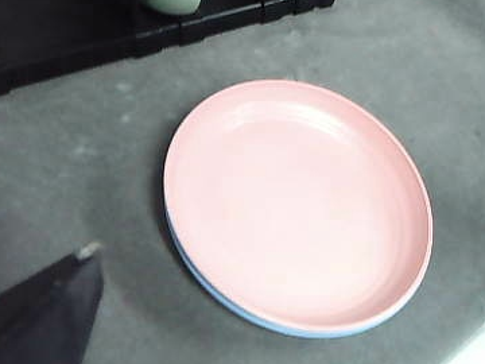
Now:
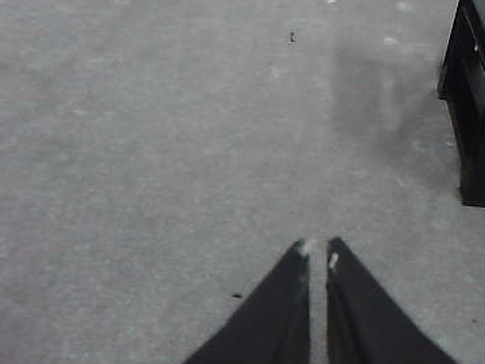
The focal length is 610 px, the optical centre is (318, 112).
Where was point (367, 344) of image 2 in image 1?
on the gripper
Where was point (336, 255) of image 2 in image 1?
on the gripper
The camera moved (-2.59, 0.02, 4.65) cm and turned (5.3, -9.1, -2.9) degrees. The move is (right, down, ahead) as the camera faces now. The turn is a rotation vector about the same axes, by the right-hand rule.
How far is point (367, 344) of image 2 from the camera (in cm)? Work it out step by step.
Same point in image 1: it moves with the camera, so can't triangulate
Depth ≈ 8.3 cm
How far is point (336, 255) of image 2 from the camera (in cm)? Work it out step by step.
Same point in image 1: it moves with the camera, so can't triangulate
Depth ≈ 11.3 cm
